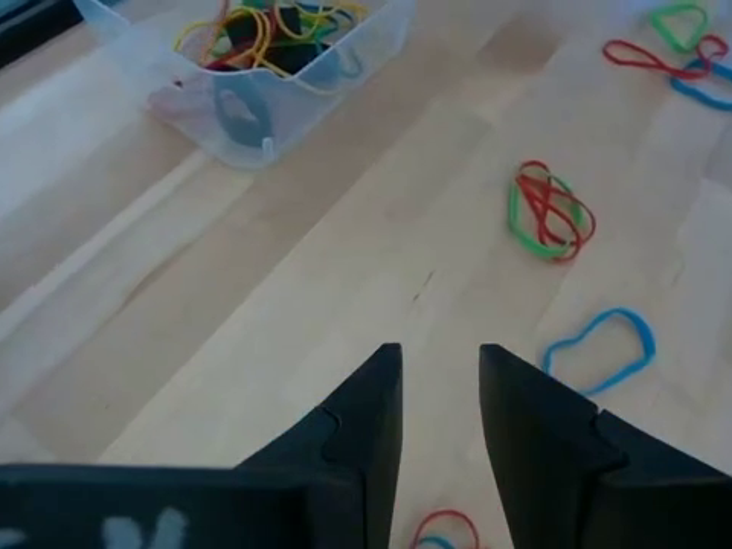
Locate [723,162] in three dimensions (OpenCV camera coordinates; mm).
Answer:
(260, -82, 350)

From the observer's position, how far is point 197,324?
0.261 meters

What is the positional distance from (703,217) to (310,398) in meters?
0.285

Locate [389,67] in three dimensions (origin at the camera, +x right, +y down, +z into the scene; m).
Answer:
(0.018, -0.153, 0.365)

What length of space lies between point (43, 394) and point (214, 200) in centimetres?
13.4

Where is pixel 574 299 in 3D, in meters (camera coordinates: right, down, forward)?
(0.122, 0.015, 0.286)

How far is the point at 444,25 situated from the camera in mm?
394

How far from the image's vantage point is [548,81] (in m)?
0.373

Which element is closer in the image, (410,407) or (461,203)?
(410,407)

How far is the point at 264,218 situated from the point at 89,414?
0.445 ft

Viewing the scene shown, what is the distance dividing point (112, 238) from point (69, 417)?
0.099 metres

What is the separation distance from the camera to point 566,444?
0.204ft

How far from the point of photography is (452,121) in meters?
0.345

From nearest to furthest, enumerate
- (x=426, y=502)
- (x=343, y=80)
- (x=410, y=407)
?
(x=426, y=502) → (x=410, y=407) → (x=343, y=80)

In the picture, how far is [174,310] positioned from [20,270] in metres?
0.086

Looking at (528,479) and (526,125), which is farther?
(526,125)

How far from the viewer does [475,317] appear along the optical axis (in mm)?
275

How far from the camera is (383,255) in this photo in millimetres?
289

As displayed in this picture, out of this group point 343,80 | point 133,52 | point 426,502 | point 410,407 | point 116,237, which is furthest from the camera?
point 343,80

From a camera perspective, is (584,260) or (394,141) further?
(394,141)

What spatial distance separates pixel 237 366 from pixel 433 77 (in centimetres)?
25.2

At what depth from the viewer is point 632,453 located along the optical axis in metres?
0.059

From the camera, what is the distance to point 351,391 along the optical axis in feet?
0.261
